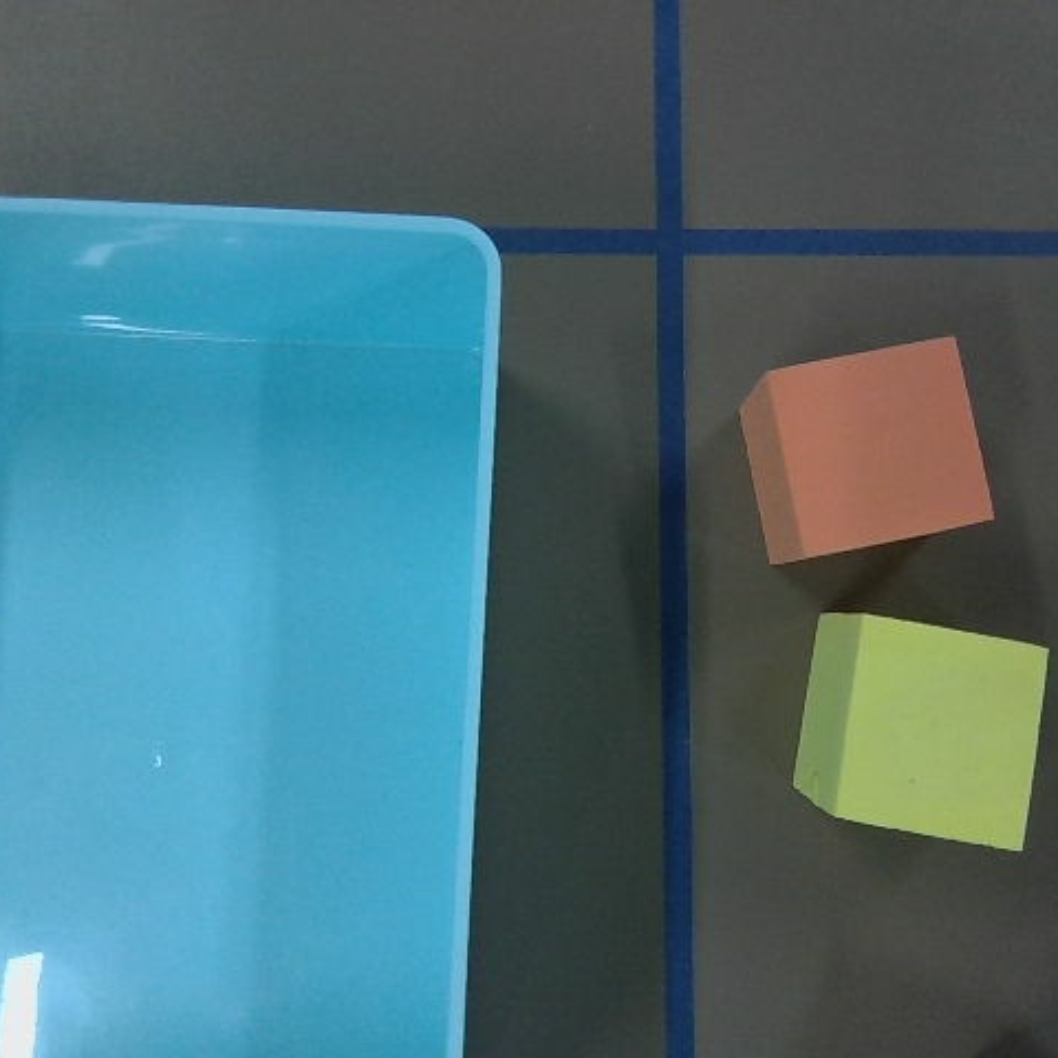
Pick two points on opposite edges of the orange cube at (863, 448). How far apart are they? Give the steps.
Actual span ≈ 6.1 cm
Endpoints: (844, 356), (883, 544)
Span in the image = √((883 − 844)² + (544 − 356)²) = 192 px
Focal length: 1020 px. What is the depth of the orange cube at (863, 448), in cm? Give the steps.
Distance from the camera = focal length × actual span / span in the image = 1020 × 6.1 / 192 = 32.4 cm
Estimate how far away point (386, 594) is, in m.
0.370
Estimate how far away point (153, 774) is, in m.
0.362
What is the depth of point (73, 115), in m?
0.382
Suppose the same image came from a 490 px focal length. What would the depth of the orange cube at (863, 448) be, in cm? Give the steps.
Distance from the camera = focal length × actual span / span in the image = 490 × 6.1 / 192 = 15.6 cm
